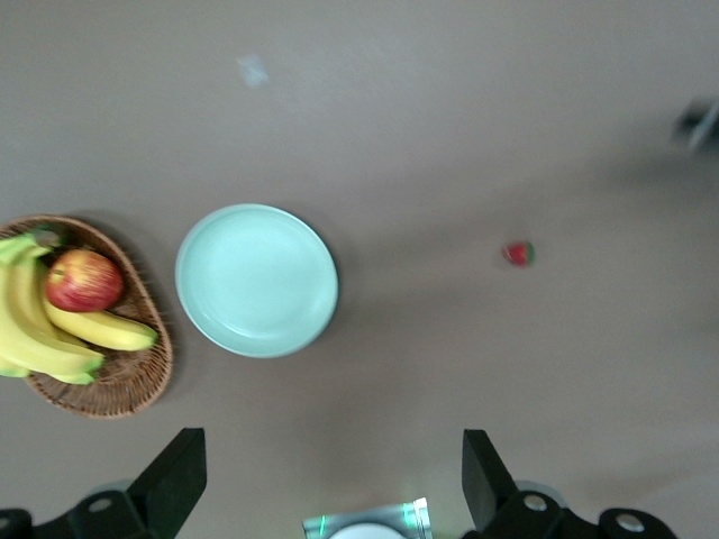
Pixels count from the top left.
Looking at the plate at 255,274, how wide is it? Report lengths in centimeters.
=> 20.4 centimeters
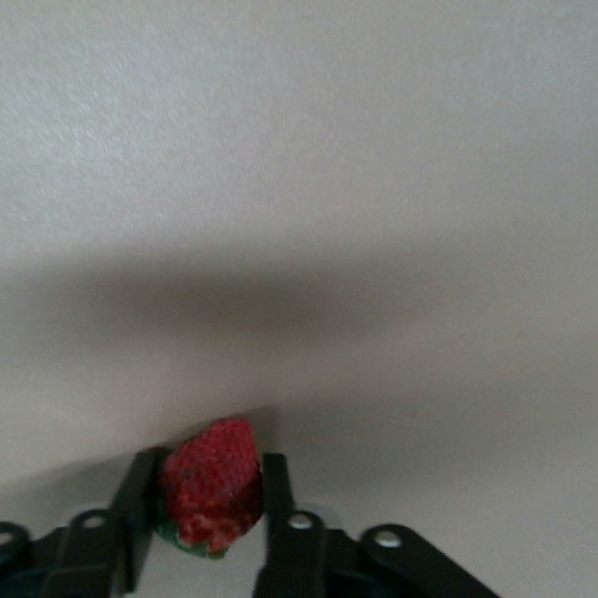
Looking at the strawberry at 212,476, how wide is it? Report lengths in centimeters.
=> 2.8 centimeters
